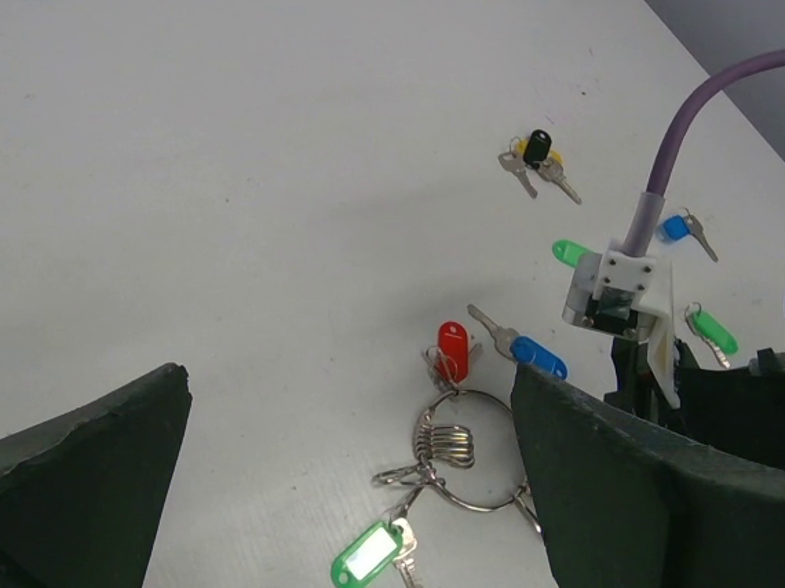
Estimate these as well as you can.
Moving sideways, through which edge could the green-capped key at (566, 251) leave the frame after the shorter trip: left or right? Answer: right
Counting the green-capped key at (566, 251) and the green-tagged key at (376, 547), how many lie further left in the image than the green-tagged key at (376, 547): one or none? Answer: none
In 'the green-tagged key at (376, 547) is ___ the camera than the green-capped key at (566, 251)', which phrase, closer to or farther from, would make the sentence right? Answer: closer to
